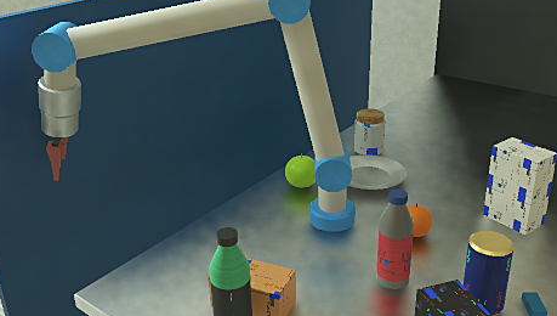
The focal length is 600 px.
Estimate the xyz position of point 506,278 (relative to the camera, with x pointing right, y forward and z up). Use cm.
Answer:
(35.1, 92.9, -18.5)

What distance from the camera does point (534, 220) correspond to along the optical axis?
115.6cm

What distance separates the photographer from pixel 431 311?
2.856 feet

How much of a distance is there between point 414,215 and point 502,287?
0.235 m

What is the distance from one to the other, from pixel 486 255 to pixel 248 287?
36.0cm

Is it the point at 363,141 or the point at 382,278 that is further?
the point at 363,141

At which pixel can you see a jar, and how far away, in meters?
(369, 131), 1.438 meters

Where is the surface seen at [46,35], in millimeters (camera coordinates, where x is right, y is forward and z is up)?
(-390, 997, 206)

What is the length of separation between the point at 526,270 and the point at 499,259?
19.1 cm

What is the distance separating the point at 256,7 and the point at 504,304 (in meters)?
0.628

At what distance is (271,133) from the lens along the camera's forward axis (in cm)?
182.3

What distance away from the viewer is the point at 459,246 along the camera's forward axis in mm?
1128

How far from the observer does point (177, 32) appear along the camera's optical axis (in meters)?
1.016

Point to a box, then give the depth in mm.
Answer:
(519, 185), 1129 mm

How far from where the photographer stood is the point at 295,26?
101.7 cm

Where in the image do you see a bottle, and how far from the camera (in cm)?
[394,242], 97.9 cm

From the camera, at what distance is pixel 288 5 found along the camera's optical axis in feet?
3.250

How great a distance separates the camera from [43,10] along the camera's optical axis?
113.4cm
